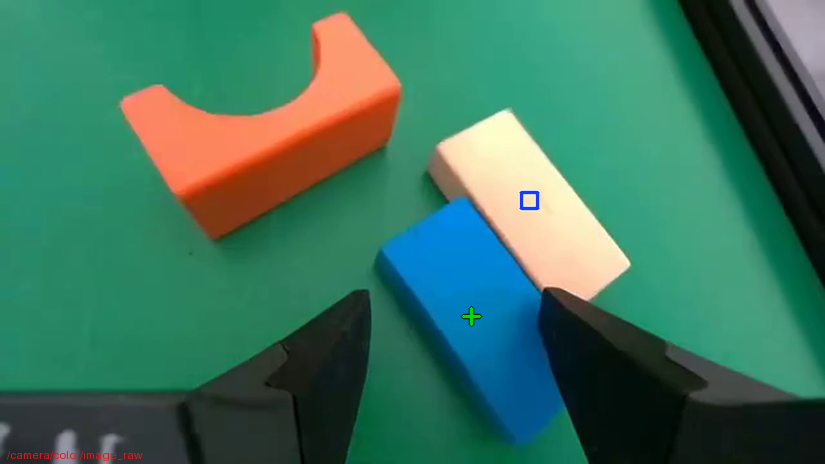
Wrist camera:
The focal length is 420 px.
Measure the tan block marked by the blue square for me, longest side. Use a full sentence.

The estimate for the length of the tan block marked by the blue square is 5.9 centimetres.

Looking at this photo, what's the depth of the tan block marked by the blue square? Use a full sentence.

Relative to the camera, the tan block marked by the blue square sits at a depth of 11.9 centimetres.

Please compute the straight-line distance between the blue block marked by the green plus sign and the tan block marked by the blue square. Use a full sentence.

The actual distance between the blue block marked by the green plus sign and the tan block marked by the blue square is close to 3.8 centimetres.

